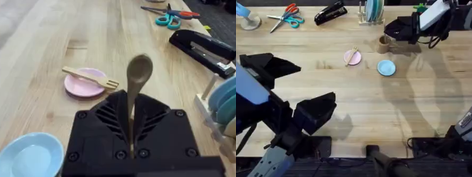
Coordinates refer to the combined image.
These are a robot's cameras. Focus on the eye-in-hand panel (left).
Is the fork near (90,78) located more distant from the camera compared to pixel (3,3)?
nope
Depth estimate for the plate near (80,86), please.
35.6 centimeters
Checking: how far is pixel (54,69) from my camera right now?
39.6 centimeters
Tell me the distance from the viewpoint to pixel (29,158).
25.4 centimeters
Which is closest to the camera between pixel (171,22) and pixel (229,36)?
pixel (171,22)
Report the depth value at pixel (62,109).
32.1 centimeters
